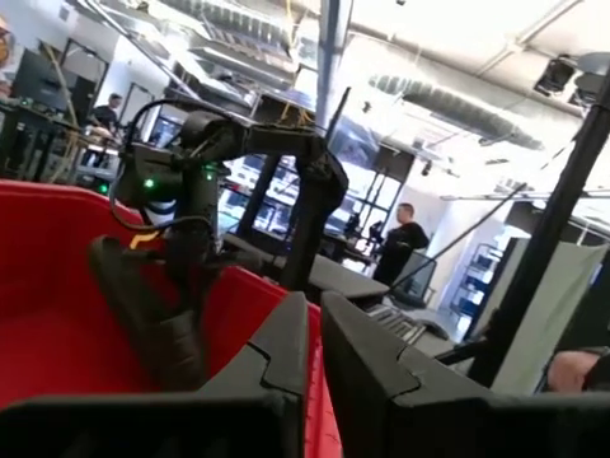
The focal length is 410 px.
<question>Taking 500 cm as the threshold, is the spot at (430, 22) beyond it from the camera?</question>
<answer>no</answer>
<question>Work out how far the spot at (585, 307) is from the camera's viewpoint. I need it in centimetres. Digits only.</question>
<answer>336.2</answer>
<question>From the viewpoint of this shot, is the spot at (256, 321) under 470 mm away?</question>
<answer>no</answer>
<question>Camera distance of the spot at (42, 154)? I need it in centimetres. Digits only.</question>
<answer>407.7</answer>
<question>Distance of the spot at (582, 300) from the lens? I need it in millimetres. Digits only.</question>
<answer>3411</answer>
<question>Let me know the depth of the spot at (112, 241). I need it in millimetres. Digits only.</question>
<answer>529</answer>
